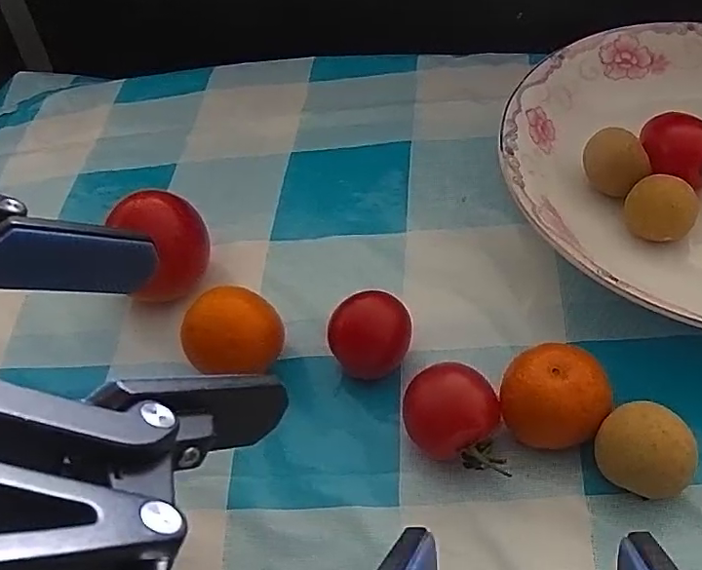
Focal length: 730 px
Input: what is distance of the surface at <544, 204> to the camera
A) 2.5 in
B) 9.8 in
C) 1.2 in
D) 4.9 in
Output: B
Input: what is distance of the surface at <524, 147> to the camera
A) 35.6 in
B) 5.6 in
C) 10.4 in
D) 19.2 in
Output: C
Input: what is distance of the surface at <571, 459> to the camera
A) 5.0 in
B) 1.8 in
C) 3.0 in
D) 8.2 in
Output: D
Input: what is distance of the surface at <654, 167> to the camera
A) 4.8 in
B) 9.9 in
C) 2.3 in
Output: B
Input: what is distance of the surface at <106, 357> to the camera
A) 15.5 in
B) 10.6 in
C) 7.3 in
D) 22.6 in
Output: B
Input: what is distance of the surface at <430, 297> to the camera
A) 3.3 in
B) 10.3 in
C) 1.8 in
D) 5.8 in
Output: B
